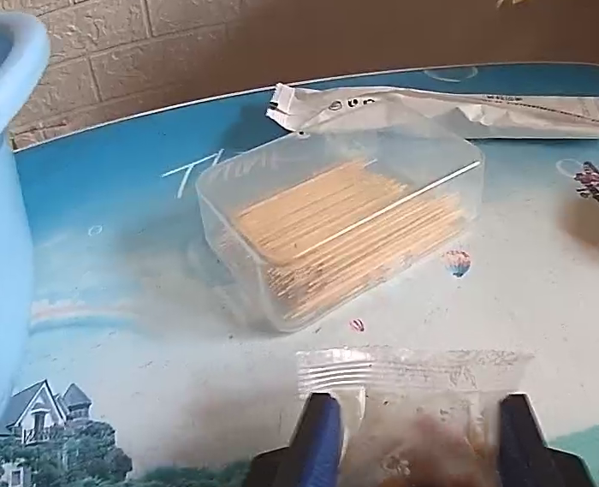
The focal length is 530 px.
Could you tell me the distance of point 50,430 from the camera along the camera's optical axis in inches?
5.78

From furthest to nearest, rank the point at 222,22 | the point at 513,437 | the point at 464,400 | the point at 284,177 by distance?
1. the point at 222,22
2. the point at 284,177
3. the point at 464,400
4. the point at 513,437

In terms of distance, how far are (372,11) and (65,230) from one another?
0.57m

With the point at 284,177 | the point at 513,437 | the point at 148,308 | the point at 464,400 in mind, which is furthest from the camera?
the point at 284,177

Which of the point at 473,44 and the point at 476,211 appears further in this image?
the point at 473,44

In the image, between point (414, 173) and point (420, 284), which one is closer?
point (420, 284)

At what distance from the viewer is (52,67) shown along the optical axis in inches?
25.87

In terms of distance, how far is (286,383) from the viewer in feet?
0.50

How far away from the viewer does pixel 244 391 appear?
0.495ft

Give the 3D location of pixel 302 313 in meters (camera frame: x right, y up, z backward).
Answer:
(0.001, -0.022, -0.163)

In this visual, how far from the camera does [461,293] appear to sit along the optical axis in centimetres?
16.9

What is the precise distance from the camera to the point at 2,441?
145 millimetres

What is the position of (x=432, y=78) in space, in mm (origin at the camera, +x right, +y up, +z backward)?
(75, 99, -294)

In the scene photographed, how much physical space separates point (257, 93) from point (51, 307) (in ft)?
0.56

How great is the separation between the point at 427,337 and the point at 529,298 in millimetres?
40

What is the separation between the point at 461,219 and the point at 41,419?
16.7cm

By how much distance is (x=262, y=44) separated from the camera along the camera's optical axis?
679 mm

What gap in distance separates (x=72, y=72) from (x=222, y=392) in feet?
2.17

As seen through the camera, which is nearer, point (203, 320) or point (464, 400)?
point (464, 400)

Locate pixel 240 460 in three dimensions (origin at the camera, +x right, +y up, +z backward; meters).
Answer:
(-0.018, -0.058, -0.134)

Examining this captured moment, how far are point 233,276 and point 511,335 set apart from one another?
9.7 cm

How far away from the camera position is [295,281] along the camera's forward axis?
0.17 meters

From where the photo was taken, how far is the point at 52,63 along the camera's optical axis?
65.2 centimetres
